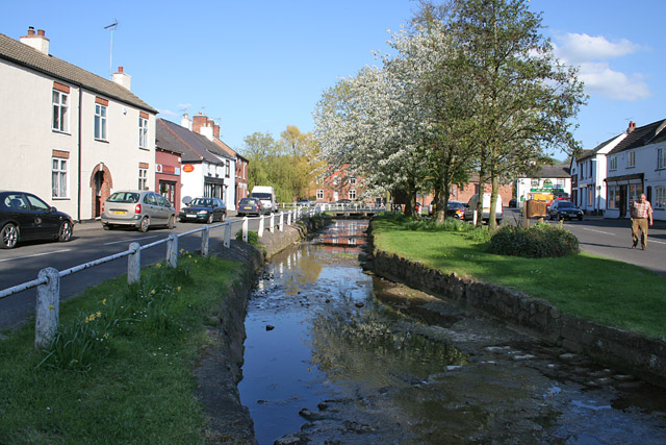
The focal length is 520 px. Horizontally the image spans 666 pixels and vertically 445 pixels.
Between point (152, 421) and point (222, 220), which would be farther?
point (222, 220)

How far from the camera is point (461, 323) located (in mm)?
9797

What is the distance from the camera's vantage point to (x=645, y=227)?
17016 mm

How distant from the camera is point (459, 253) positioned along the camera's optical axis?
14812 mm

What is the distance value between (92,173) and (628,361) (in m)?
25.5

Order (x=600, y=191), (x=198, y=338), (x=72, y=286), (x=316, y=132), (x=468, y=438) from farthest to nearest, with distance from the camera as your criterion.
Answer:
(x=600, y=191) > (x=316, y=132) > (x=72, y=286) > (x=198, y=338) > (x=468, y=438)

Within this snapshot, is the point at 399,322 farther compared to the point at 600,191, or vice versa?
the point at 600,191

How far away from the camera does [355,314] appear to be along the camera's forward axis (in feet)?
35.8

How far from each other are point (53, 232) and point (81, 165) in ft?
36.4

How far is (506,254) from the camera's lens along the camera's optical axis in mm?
14133

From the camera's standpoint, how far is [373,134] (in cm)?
2475

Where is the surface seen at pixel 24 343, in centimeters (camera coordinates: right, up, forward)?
(-299, -117, 506)

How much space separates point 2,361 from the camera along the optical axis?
4547 mm

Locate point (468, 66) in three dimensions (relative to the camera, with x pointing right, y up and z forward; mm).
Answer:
(4648, 5342, 17875)

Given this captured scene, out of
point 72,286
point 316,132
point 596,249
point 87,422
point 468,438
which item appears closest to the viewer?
point 87,422

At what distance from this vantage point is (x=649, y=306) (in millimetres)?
7832

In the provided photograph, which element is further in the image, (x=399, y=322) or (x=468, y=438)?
(x=399, y=322)

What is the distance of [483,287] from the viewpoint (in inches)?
409

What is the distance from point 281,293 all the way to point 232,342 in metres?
5.45

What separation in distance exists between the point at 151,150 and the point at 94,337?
98.4ft

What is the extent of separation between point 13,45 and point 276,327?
20.0 meters

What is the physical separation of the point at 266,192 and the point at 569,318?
44.3 meters

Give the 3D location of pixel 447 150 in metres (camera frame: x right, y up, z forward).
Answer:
(4.87, 3.04, 22.14)
